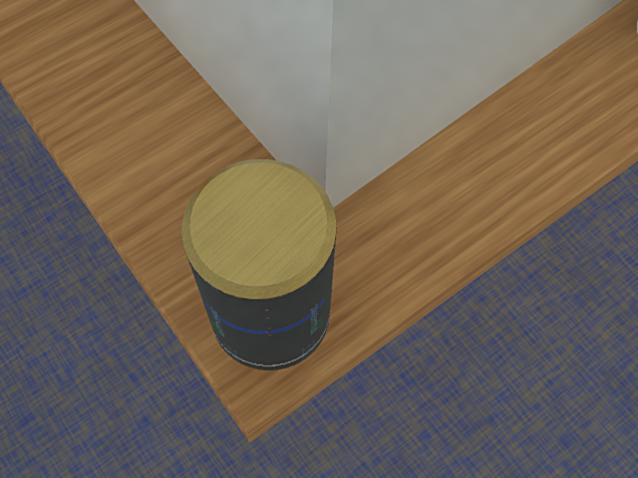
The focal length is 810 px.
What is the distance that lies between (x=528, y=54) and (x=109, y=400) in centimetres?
79.1

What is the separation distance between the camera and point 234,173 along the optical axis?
1.150 ft

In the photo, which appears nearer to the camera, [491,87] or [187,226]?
[187,226]

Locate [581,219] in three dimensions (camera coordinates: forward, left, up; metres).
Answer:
(1.209, -0.394, 0.029)

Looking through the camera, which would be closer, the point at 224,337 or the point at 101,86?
the point at 224,337

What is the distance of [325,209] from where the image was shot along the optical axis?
1.129ft

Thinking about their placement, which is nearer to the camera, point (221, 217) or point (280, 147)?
point (221, 217)

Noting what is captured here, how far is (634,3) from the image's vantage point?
54.7 centimetres

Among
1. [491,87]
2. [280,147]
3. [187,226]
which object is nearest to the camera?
[187,226]

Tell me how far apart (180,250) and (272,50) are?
13.8 cm

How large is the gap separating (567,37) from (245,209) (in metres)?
0.295

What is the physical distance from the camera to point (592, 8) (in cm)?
51.8

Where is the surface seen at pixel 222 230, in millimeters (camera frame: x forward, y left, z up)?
(339, 40, 4)

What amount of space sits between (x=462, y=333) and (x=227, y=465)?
36.9 centimetres

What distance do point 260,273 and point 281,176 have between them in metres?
0.046

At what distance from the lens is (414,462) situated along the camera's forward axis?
1.061 m

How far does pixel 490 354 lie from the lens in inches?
44.18

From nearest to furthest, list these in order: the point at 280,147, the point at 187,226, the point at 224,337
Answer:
the point at 187,226, the point at 224,337, the point at 280,147

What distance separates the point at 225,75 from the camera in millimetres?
475

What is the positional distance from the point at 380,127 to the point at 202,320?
0.475 feet

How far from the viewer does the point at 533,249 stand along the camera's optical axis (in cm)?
118.8

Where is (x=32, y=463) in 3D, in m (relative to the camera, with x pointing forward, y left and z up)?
(1.054, 0.375, -0.294)

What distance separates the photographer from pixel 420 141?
0.494 meters
